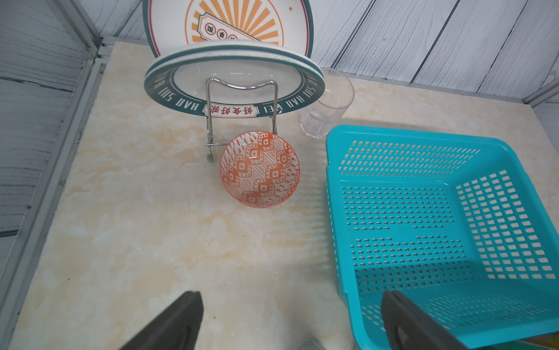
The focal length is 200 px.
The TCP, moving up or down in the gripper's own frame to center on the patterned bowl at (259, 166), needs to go 4 centimeters down.
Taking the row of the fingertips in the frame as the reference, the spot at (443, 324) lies below it.
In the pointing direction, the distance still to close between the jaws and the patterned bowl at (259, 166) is 25 centimeters.
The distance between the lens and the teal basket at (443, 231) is 37 centimeters.
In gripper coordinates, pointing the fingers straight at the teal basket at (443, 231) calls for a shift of 30 centimeters to the right and 15 centimeters down.
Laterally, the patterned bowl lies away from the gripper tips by 5 centimeters to the left.
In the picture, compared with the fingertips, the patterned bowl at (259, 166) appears higher.
